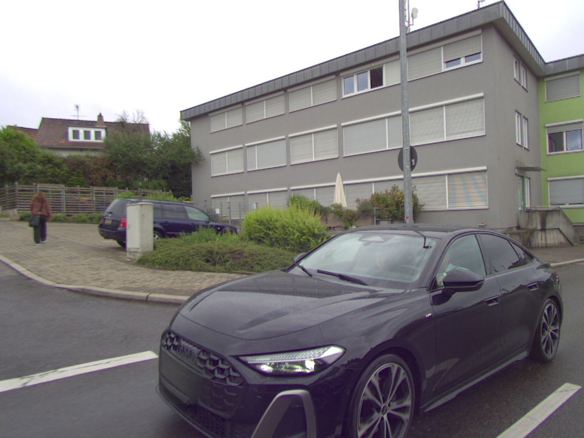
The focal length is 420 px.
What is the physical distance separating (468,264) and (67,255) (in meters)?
10.0

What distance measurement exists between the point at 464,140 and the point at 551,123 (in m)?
10.3

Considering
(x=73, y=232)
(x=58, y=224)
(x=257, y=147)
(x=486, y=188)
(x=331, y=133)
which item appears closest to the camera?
(x=73, y=232)

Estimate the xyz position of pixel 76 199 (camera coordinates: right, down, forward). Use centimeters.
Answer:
(-1326, -117, 2545)

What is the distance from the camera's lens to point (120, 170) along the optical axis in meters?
30.9

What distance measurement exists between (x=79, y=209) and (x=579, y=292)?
25.7 meters

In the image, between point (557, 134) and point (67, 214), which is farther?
point (557, 134)

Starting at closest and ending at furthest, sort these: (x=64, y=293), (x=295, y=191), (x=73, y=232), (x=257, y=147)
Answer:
(x=64, y=293) → (x=73, y=232) → (x=295, y=191) → (x=257, y=147)

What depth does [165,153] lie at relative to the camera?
31562mm

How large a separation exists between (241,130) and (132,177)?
919cm

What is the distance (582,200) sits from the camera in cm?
2479

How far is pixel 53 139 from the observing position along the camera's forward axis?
38113 mm

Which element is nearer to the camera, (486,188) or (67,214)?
(486,188)

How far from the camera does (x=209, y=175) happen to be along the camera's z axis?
31677 millimetres

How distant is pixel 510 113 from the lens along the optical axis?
65.8ft

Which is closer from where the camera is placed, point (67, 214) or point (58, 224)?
point (58, 224)

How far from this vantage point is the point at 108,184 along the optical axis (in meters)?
30.7

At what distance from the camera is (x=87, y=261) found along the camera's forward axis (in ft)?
32.8

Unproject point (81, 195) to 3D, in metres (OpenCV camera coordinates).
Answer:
(-14.62, -1.58, 28.66)

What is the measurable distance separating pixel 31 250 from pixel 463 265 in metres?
11.8

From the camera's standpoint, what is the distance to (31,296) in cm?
682

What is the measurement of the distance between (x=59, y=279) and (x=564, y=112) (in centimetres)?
2810

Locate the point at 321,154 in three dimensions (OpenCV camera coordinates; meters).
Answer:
(1.75, -3.70, 24.77)
